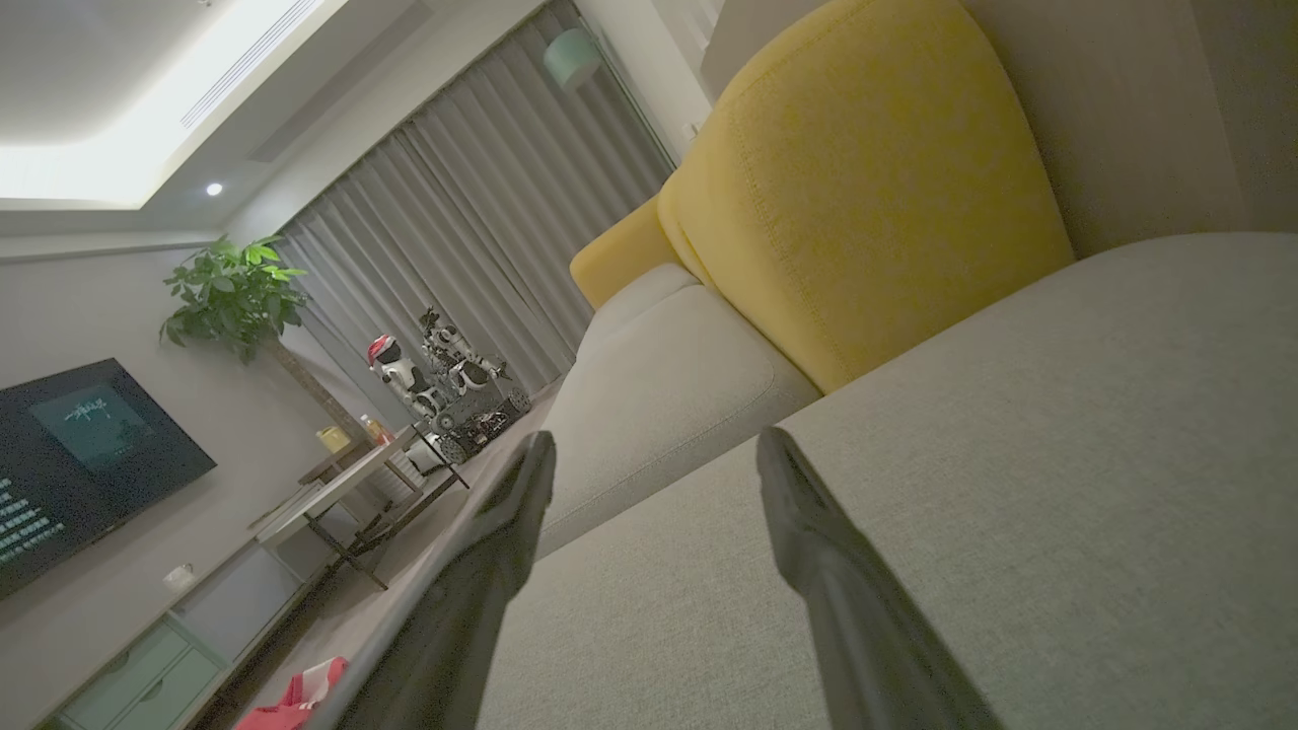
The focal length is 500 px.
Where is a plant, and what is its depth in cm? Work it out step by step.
Pixel: (233, 289)
Edges: (174, 343), (282, 263)
Size in the image = √((282 − 174)² + (343 − 263)²) = 134 px
True size ≈ 77.1 cm
Depth = focal length × true size ÷ size in the image = 500 × 77.1 ÷ 134 = 287.7 cm
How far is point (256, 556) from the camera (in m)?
2.23
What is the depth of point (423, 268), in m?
3.71
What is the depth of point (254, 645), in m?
2.02
